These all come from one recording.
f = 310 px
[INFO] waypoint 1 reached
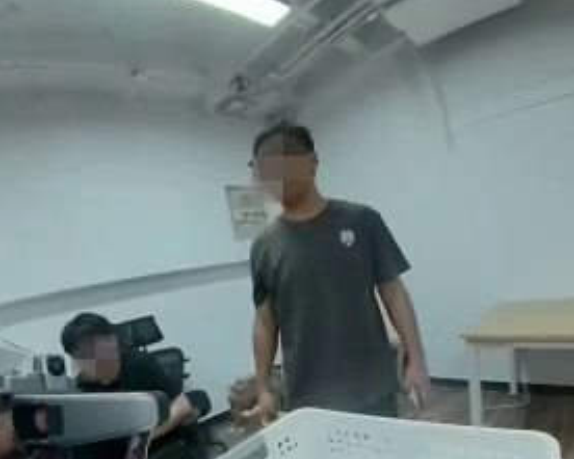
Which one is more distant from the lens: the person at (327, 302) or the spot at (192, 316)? the spot at (192, 316)
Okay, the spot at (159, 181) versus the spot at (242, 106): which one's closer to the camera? the spot at (159, 181)
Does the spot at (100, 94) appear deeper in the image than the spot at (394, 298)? yes
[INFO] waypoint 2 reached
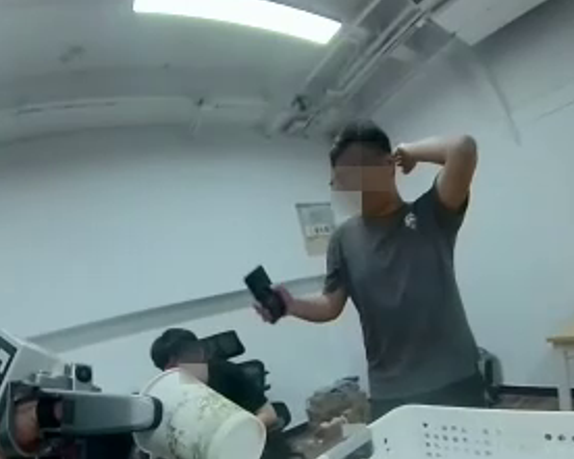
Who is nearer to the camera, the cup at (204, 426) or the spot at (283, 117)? the cup at (204, 426)
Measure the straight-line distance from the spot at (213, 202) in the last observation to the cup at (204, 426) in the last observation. around 2.93 metres
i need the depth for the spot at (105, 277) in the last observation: around 2.40 metres
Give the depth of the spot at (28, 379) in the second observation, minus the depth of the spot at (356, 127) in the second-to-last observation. -2.94 metres
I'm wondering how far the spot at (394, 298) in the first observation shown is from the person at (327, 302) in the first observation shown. around 0.23 metres
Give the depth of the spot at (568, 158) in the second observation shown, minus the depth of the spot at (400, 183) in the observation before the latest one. -0.96 metres
